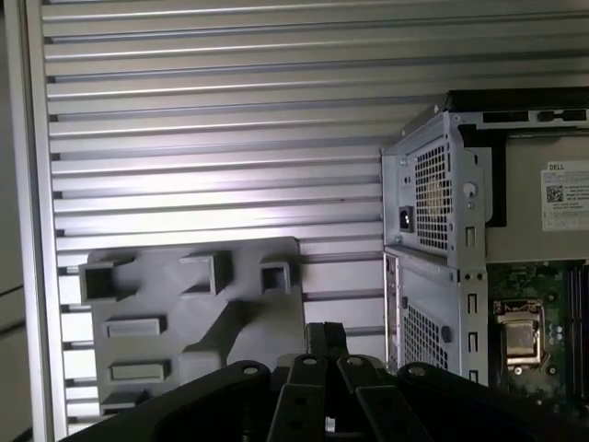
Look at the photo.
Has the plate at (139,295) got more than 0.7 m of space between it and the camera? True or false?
False.
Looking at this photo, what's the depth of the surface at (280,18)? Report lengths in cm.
36.6 cm.
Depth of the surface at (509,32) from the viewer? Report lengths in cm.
36.5 cm.
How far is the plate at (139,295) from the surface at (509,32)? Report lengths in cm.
46.2 cm.
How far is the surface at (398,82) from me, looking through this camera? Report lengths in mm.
368 mm.
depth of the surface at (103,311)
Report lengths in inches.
14.6 in.
